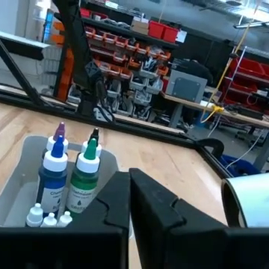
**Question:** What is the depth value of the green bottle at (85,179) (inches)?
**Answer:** approximately 11.4 in

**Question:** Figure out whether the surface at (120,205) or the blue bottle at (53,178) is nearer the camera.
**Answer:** the surface at (120,205)

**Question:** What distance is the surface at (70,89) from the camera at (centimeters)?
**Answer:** approximately 244.4 cm

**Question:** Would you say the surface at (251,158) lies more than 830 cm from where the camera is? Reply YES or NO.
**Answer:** NO

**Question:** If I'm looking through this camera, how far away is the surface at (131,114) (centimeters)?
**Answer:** approximately 233.7 cm

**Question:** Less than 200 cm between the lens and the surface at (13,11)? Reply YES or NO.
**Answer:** NO

